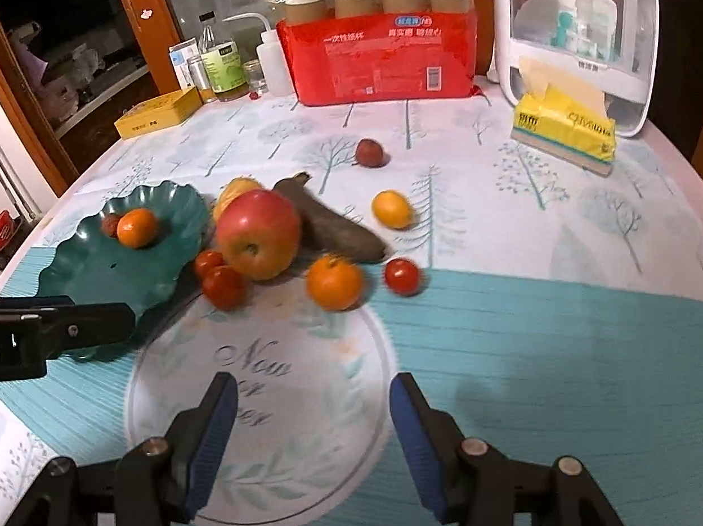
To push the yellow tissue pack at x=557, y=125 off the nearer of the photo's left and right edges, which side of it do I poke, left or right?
Left.
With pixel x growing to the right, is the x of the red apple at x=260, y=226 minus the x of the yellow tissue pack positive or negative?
Negative.
